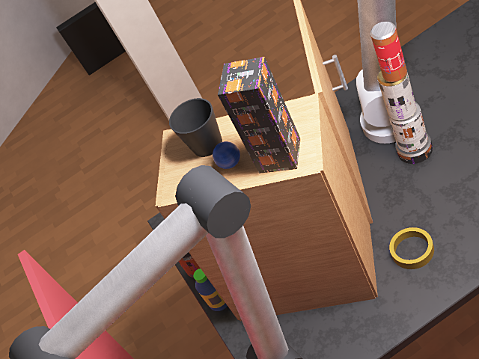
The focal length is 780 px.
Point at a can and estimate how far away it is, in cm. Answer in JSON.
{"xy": [410, 132], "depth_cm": 179.8}
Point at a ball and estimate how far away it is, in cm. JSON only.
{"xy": [226, 155], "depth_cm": 140.9}
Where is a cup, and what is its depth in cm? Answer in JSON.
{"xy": [191, 120], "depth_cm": 149.8}
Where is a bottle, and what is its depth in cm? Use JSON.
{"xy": [208, 292], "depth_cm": 174.9}
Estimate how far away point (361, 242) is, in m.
1.630
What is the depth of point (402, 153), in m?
1.866
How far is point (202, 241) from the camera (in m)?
1.532
